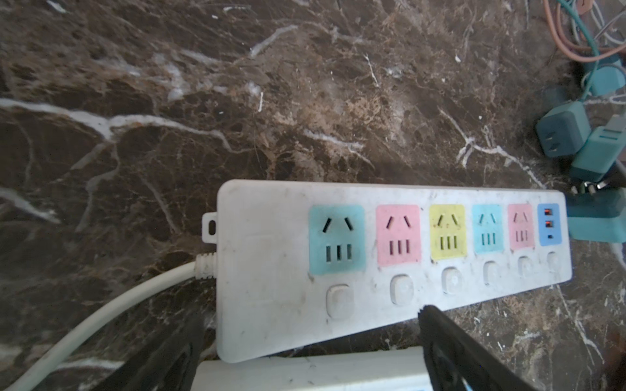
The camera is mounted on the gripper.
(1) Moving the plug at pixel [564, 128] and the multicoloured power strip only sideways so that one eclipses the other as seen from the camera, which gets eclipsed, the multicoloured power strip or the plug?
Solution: the plug
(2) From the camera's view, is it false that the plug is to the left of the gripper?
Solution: yes
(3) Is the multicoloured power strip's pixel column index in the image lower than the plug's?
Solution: yes
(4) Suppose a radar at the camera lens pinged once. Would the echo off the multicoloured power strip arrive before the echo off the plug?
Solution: yes
